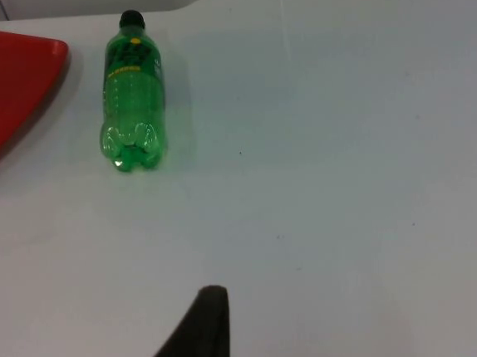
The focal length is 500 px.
Which of the bottle or the red tray is the shorter distance from the camera?
=> The bottle
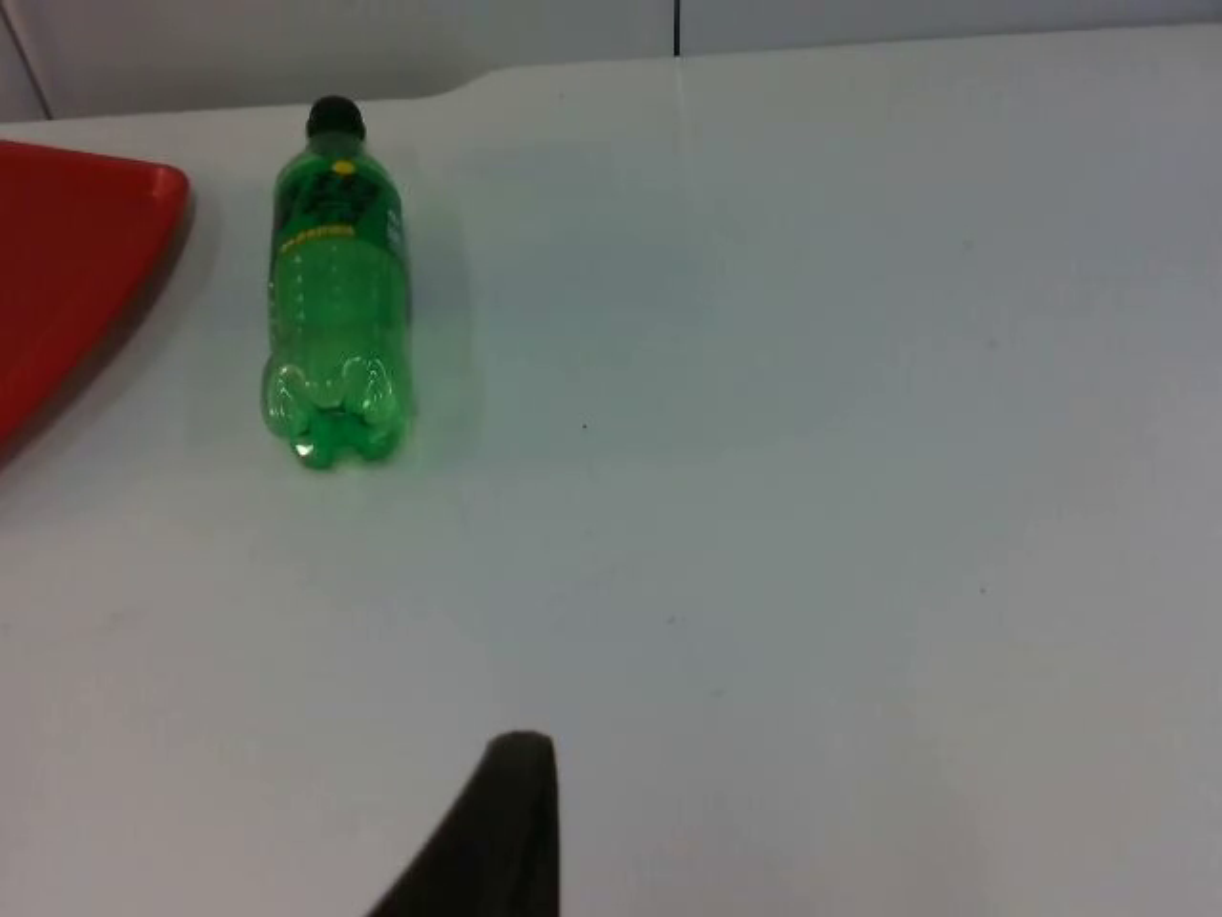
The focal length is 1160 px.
Which of the red tray or the green bottle is the shorter distance from the camera?
=> The green bottle
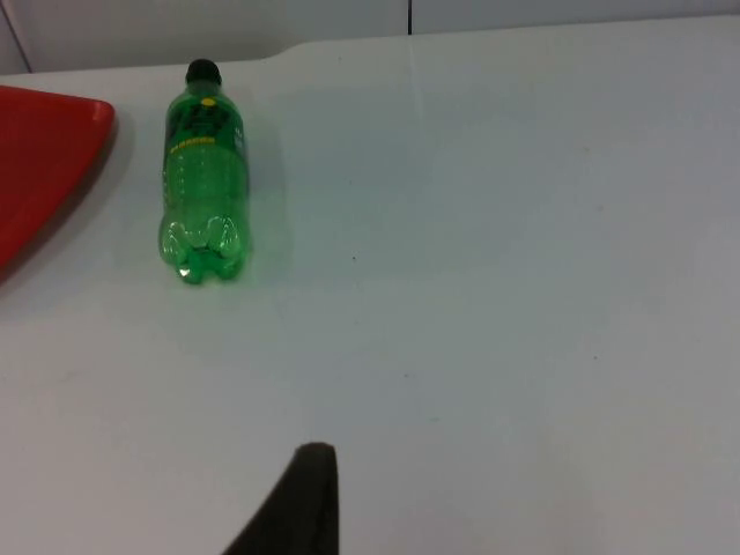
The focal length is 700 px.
Which of the red tray or the bottle is the shorter distance from the camera?
=> The bottle
